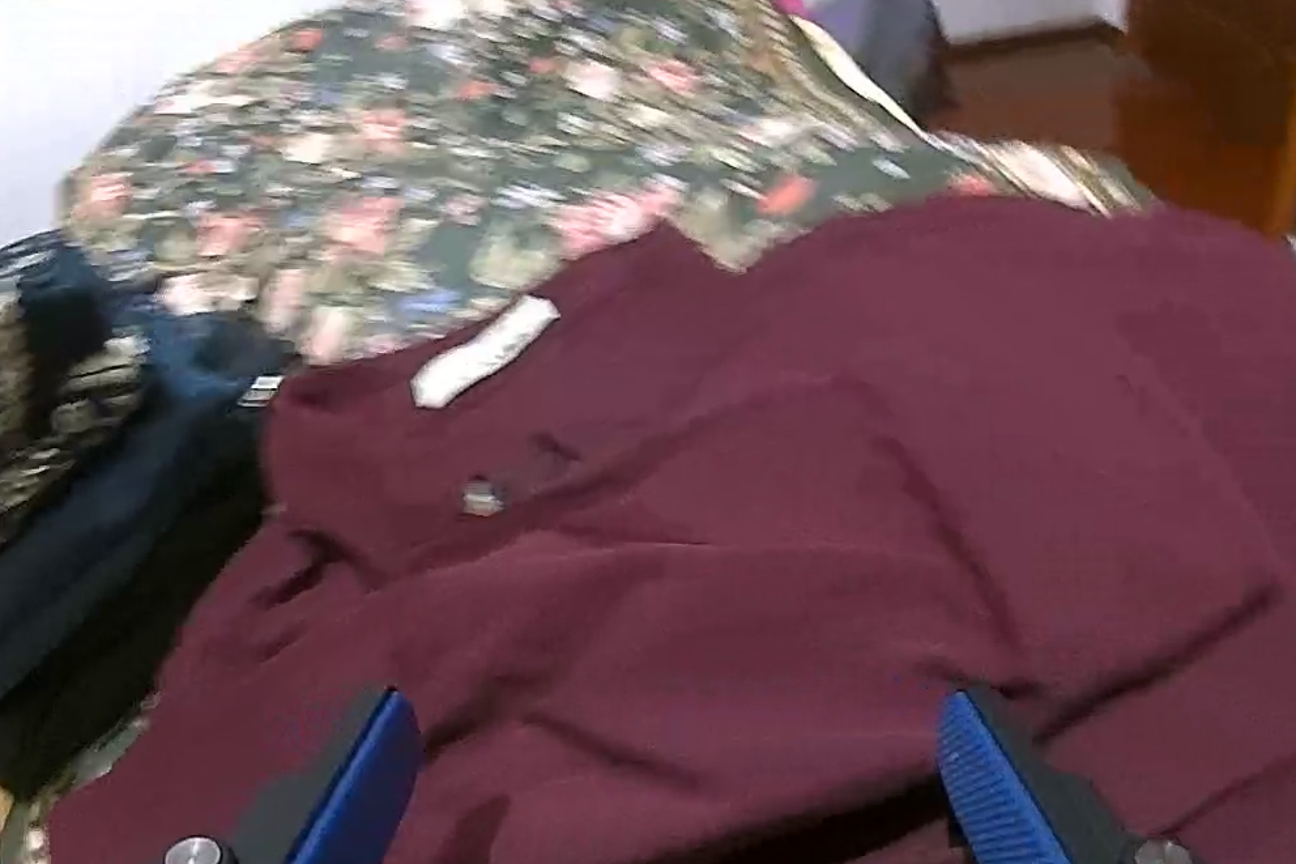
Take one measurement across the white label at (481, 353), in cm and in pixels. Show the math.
Real size ≈ 7.0 cm
Endpoints: (413, 400), (553, 305)
Size in the image = sqrt((553 - 413)^2 + (400 - 305)^2) = 169 px
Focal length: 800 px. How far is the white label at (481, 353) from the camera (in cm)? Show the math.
Distance = focal length * real size / size in the image = 800 * 7.0 / 169 = 33.1 cm
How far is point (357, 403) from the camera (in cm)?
31.4
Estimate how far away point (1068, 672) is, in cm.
13.2
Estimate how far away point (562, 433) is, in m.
0.27
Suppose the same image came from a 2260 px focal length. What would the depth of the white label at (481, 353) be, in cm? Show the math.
Distance = focal length * real size / size in the image = 2260 * 7.0 / 169 = 93.6 cm
